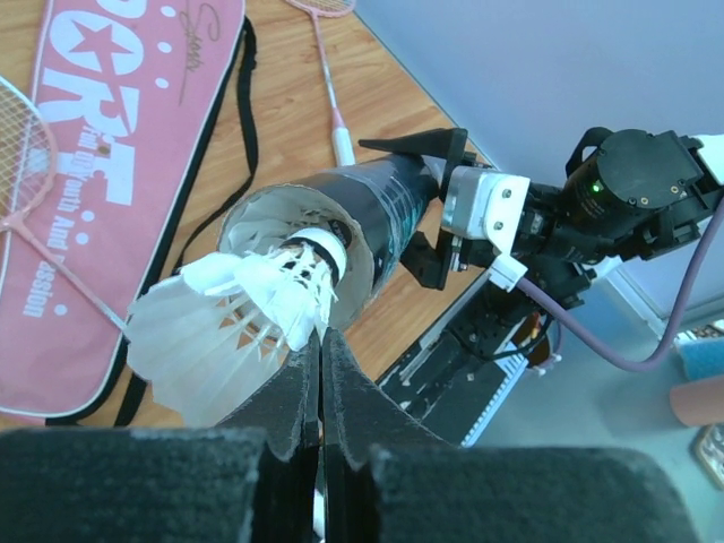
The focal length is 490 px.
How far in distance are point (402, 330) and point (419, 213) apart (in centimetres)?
32.9

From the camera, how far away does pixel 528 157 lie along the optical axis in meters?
0.891

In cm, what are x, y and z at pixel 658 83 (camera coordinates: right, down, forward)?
(42.0, -26.8, 72.3)

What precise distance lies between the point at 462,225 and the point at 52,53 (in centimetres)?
52.4

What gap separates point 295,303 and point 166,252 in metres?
0.410

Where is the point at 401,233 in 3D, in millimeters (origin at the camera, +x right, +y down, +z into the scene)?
(19, -19, 242)

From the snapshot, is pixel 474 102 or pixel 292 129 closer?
pixel 292 129

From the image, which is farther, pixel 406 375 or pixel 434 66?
pixel 434 66

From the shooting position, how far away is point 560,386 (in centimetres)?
69.9

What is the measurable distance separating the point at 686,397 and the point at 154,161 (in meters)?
0.830

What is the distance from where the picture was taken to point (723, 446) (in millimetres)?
795

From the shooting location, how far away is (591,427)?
2.269ft

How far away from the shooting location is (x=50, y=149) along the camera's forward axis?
0.473 m

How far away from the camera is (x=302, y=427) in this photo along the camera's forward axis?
0.076 metres

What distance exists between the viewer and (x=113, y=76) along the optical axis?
1.839ft

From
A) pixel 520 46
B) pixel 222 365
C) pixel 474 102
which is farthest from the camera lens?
pixel 474 102

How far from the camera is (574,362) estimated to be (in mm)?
733

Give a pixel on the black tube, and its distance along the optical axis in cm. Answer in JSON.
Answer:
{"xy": [369, 215], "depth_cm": 20.3}

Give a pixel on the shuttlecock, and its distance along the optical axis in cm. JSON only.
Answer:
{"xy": [222, 317], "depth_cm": 14.2}
